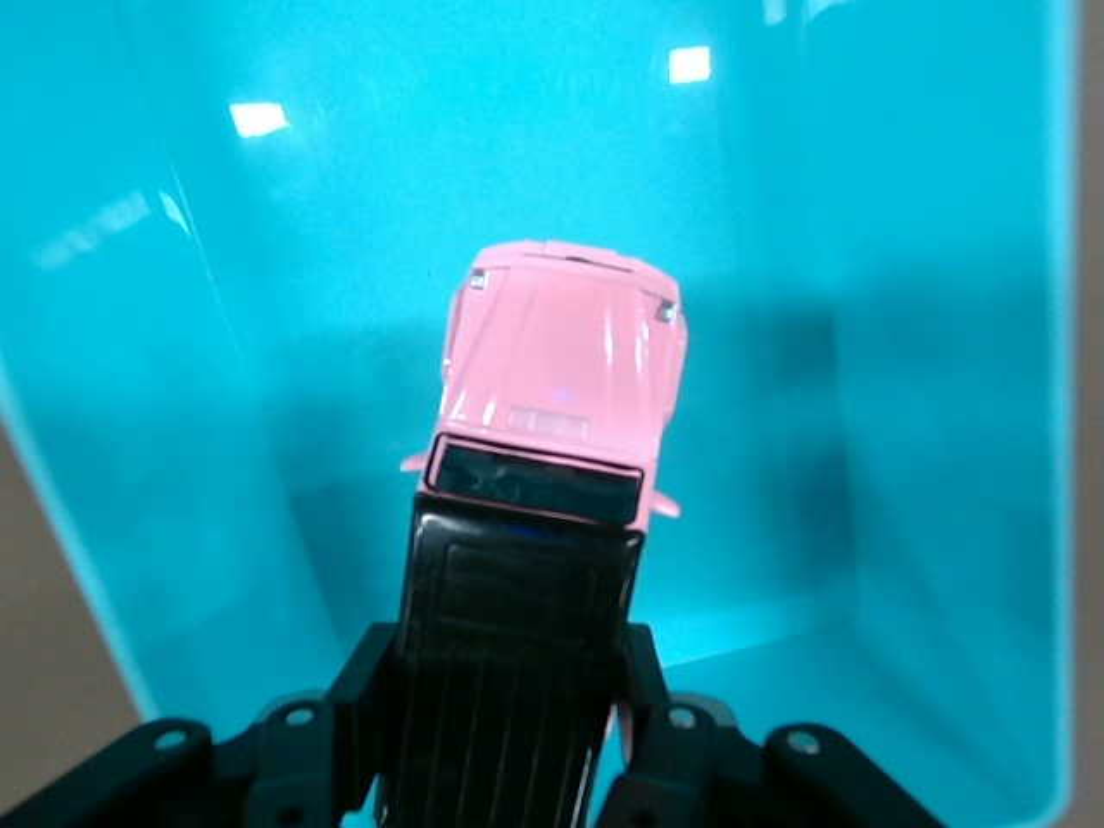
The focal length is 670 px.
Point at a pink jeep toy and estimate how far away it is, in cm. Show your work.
Pixel: (564, 344)
Edge pixels: (536, 512), (582, 247)
Size in pixels = √((582 - 536)² + (512 - 247)²) = 269 px
True size ≈ 5.3 cm
Distance = focal length × true size / size in pixels = 670 × 5.3 / 269 = 13.2 cm
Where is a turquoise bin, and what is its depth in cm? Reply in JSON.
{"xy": [254, 190], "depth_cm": 22.2}
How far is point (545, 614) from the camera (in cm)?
12.1
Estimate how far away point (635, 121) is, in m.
0.23
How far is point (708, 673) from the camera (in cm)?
27.1
